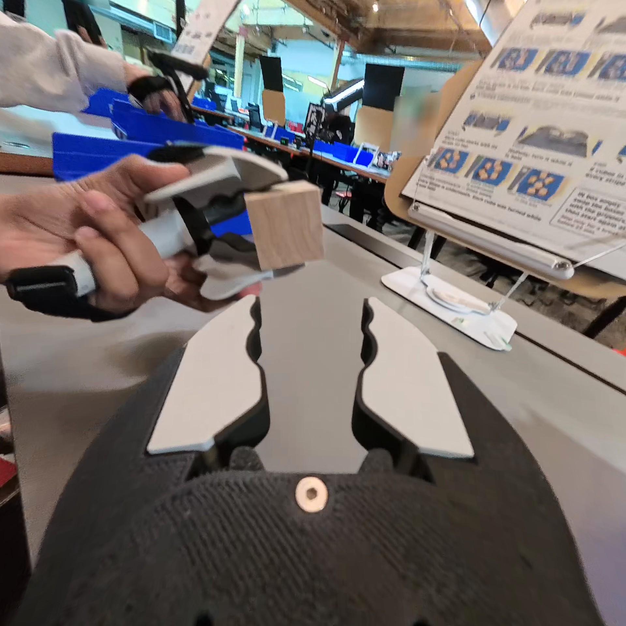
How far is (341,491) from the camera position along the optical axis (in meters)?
0.051

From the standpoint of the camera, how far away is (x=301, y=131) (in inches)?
179.43

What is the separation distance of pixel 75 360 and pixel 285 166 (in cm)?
269.3

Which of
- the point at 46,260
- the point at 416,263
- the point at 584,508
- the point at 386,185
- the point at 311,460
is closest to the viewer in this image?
the point at 46,260

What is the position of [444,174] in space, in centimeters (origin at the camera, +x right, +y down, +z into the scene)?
(19.1, -20.1, 38.1)

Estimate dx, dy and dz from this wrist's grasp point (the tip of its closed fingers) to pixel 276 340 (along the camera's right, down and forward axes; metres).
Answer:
(-0.041, 0.038, 0.148)

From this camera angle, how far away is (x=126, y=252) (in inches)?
6.04

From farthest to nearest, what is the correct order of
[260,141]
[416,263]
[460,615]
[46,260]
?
[260,141]
[416,263]
[46,260]
[460,615]

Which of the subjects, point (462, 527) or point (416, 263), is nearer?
point (462, 527)

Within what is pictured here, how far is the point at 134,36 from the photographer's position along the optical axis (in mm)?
4629

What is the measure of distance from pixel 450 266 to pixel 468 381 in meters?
3.439

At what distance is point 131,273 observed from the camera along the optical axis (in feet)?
0.526

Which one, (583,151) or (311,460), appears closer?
(311,460)

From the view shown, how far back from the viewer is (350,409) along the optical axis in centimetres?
24.3

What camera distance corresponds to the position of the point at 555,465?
0.248 m

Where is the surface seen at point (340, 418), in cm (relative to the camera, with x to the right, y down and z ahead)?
(2.5, 9.3, 23.2)

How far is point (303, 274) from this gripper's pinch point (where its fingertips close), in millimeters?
300

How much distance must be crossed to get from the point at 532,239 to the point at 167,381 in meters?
0.413

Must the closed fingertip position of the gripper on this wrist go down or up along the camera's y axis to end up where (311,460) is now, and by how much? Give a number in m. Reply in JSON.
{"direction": "down", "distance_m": 0.117}

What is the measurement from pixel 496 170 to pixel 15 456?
0.538m

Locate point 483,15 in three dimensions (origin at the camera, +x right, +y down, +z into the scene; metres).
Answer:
(2.049, -3.575, 3.153)

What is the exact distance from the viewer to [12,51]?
474 millimetres

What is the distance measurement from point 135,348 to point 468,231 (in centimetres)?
41.0

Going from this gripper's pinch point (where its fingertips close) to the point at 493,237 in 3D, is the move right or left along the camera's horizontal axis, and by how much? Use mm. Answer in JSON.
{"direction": "right", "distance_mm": 231}

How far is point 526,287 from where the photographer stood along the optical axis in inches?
123.61

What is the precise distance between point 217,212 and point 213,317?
0.371 feet

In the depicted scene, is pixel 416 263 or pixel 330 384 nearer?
pixel 330 384
